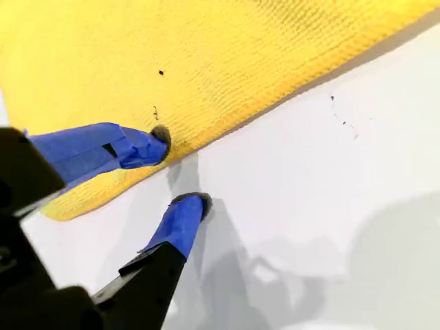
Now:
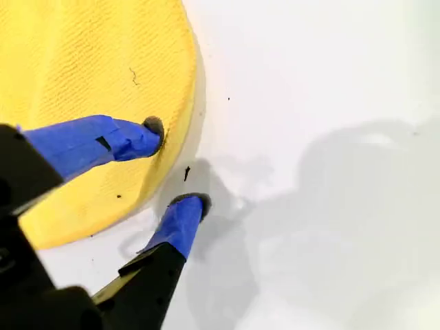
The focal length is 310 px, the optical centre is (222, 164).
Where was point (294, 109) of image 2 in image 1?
out of view
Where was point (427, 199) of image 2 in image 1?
out of view
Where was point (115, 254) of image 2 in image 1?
[414, 101]
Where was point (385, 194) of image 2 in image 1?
out of view
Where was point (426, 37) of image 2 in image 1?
out of view
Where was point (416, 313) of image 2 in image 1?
out of view
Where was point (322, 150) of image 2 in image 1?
out of view
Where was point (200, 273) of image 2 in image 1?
out of view
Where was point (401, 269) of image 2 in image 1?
out of view
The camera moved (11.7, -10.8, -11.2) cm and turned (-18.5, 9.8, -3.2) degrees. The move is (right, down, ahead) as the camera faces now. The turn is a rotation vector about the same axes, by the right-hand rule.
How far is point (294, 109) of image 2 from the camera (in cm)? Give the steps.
In image 1: out of view, so can't triangulate
Depth ≈ 15.5 cm
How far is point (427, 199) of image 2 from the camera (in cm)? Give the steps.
In image 1: out of view, so can't triangulate
Depth ≈ 14.4 cm
